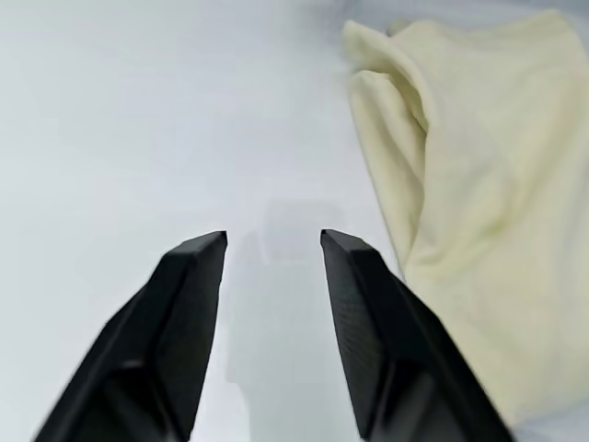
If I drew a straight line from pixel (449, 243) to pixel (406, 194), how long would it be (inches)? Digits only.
1.5
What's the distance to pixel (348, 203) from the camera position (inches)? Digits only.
6.7
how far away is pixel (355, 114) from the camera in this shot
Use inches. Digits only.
7.7
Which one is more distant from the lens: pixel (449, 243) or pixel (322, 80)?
pixel (322, 80)
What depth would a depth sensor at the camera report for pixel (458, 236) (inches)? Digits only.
6.1
